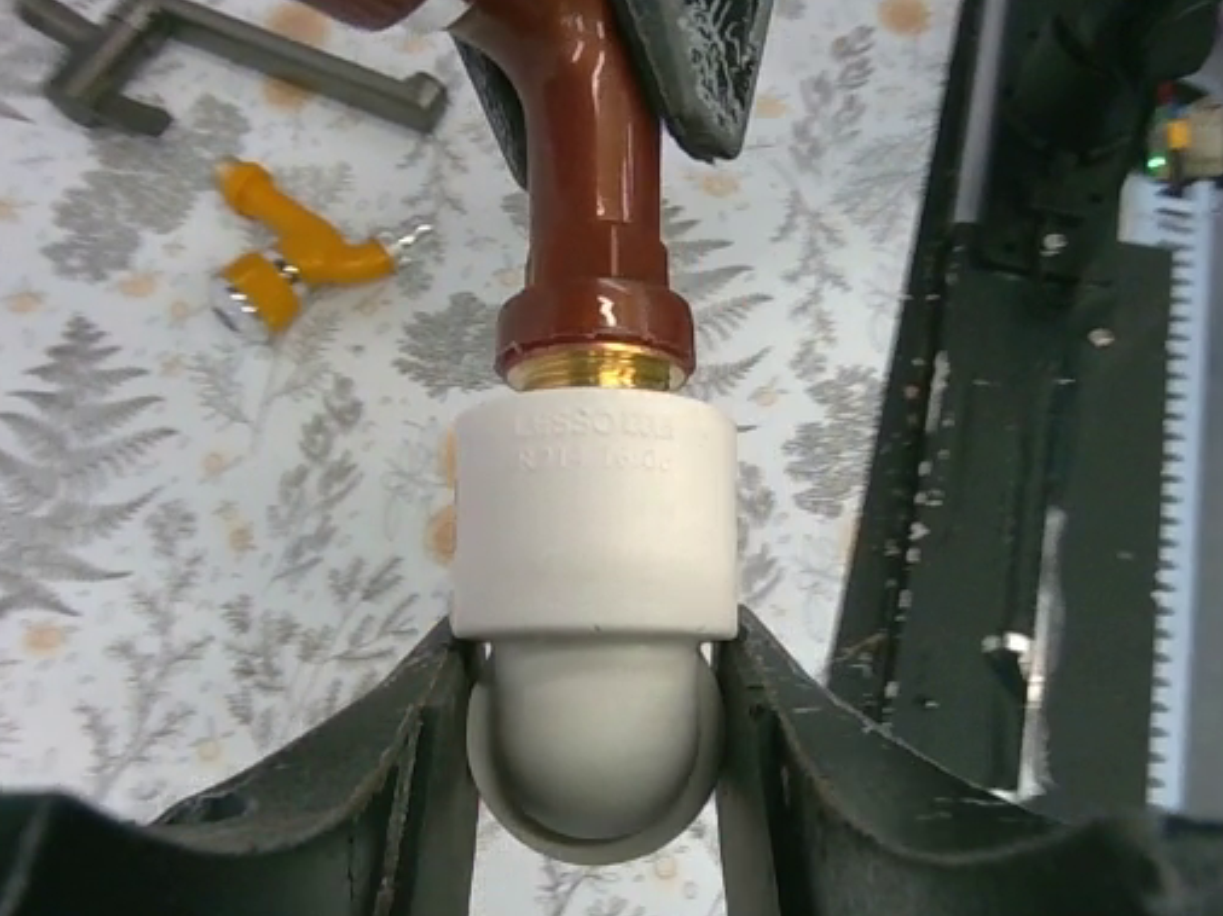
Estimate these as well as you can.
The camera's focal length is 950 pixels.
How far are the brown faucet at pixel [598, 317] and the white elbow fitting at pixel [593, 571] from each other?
Measured point to point, the brown faucet at pixel [598, 317] and the white elbow fitting at pixel [593, 571] are 3.4cm apart.
